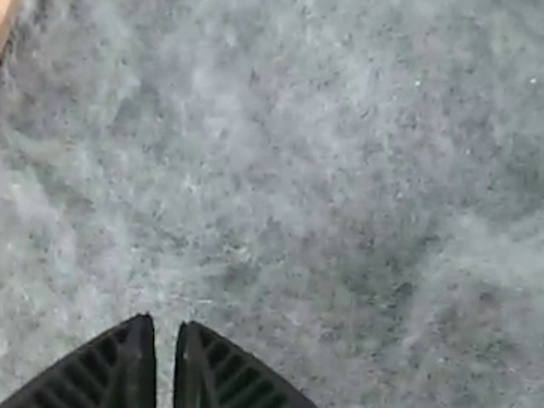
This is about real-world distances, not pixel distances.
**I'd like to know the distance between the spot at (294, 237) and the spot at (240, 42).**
1.8 in

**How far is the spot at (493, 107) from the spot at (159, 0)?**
3.2 in

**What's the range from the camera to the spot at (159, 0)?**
5.9 in

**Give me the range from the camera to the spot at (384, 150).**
6.3 in

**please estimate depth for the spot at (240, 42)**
6.1 in

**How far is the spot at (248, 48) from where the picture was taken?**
6.1 in

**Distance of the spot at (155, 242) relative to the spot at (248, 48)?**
1.9 in

